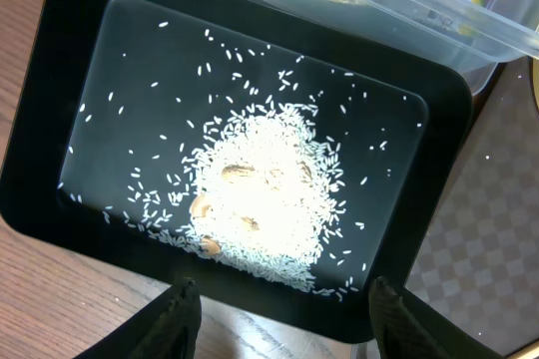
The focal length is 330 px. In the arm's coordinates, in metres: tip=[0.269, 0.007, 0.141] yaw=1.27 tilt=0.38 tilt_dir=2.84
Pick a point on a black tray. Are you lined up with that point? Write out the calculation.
Black tray: at (41, 213)
Spot straight below the gripper: (280, 211)
Offset right in the picture ≈ -0.171 m
Offset up in the picture ≈ -0.003 m
Picture right, in the arm's axes = (cos(yaw), sin(yaw)) = (cos(1.27), sin(1.27)) = (0.296, 0.955)
Picture up, in the arm's axes = (-sin(yaw), cos(yaw)) = (-0.955, 0.296)
Move = offset right * picture right + offset up * picture up = -0.171 * (0.296, 0.955) + (-0.003) * (-0.955, 0.296) = (-0.048, -0.164) m
Target = tip + move = (0.269, 0.007) + (-0.048, -0.164) = (0.221, -0.157) m
Length of the move = sqrt((-0.048)^2 + (-0.164)^2) = 0.171 m
Lined up (within 0.02 m)? 0.171 >= 0.02, so no
